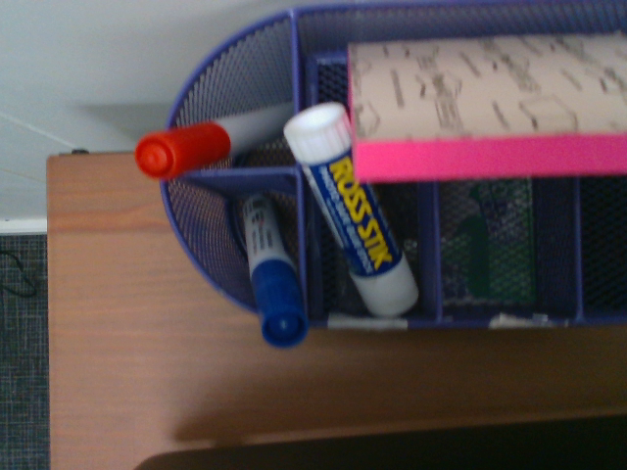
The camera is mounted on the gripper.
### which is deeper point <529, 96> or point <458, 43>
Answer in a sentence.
Of the pair point <529, 96> and point <458, 43>, the one farther out is point <458, 43>.

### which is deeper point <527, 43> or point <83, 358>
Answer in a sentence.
Of the pair point <527, 43> and point <83, 358>, the one farther out is point <83, 358>.

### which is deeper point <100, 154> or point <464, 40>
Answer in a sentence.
Of the pair point <100, 154> and point <464, 40>, the one farther out is point <100, 154>.

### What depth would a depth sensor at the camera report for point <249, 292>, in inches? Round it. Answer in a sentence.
The range from the camera to point <249, 292> is 9 inches.

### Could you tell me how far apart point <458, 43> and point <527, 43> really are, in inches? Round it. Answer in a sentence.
The estimated distance from point <527, 43> to point <458, 43> is 1 inch.

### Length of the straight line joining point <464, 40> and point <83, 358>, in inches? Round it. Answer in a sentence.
The actual distance between point <464, 40> and point <83, 358> is close to 9 inches.

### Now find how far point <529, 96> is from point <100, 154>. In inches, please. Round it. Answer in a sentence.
The direct distance between point <100, 154> and point <529, 96> works out to 9 inches.

